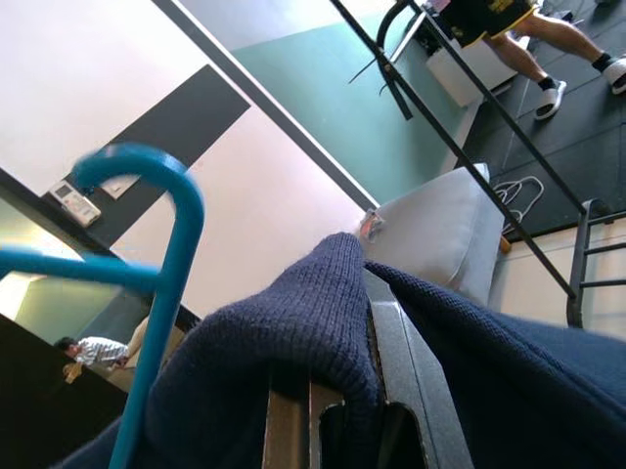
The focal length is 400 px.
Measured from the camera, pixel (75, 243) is 105.4 cm away.
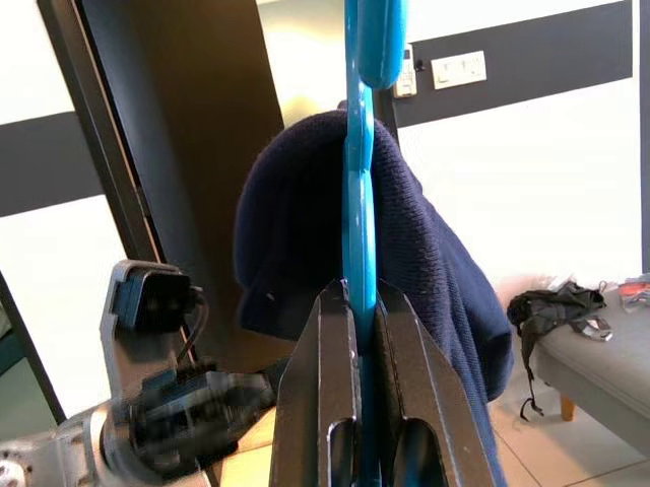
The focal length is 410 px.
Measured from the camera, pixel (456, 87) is 111.0 cm away.
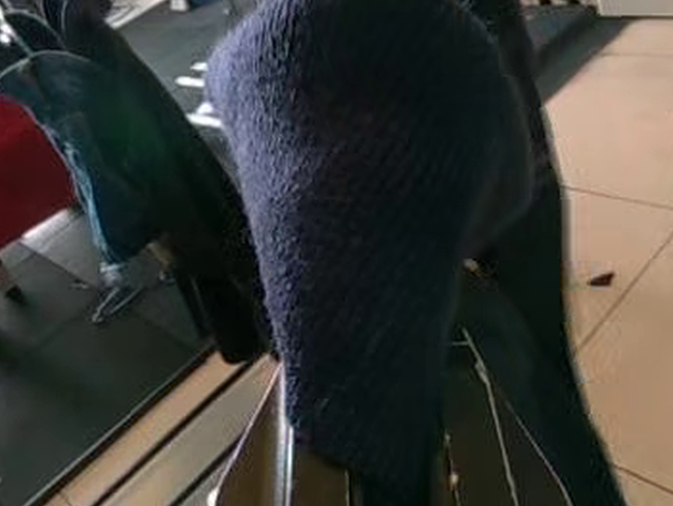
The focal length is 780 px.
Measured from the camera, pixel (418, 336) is 7.2 cm away.
